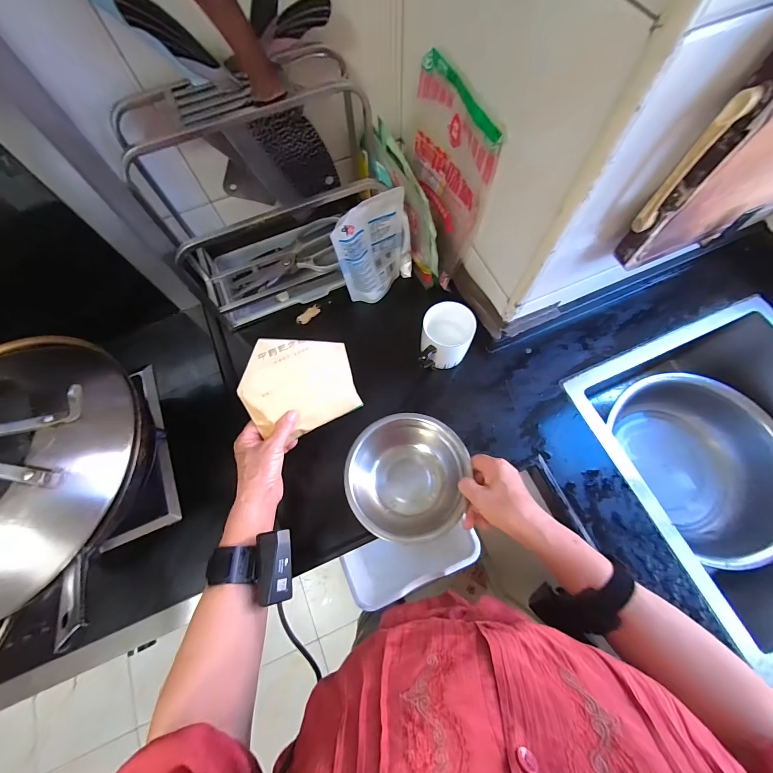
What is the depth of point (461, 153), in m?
0.483
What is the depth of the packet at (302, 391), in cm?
47.0
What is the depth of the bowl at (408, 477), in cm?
48.2
